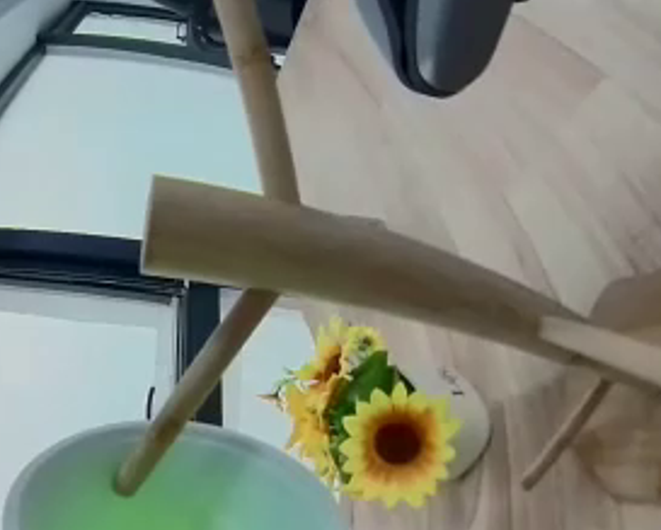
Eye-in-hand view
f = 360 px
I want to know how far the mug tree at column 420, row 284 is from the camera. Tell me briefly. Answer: Maybe 96mm.
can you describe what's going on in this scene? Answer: a wooden stand with a thick post and thinner pegs stretches across the view, with a pale green translucent container at the bottom left. yellow sunflowers in a whitish pot sit near the middle on a light wood-grain surface. dark-framed glass panels are on the left, and a dark gray rounded piece pokes in at the top.
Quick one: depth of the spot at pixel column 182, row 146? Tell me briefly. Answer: 1384mm from the camera.
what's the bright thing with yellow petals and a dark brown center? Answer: it's a sunflower, probably an artificial one.
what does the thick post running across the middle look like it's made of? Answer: light-colored wood
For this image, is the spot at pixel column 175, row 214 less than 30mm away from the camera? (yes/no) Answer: No
